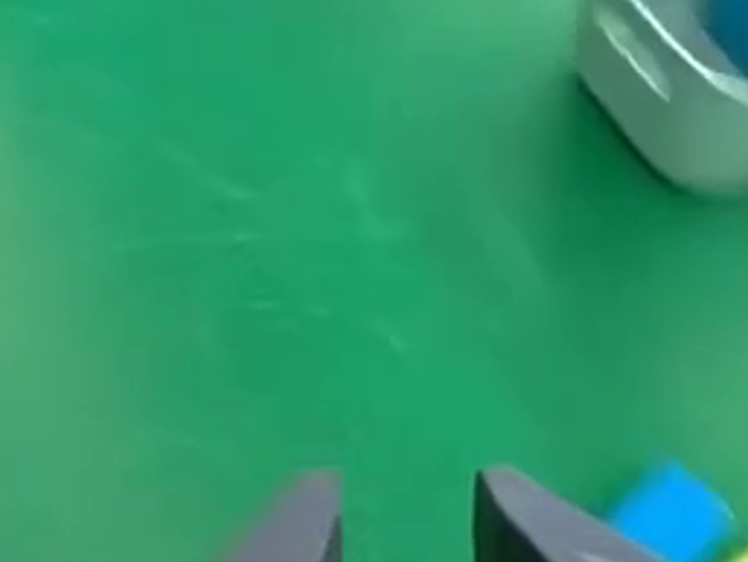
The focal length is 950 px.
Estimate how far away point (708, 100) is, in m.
0.278
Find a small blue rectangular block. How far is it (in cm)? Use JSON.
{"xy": [670, 513], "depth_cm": 25.9}
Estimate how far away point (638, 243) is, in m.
0.314
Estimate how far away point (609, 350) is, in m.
0.295
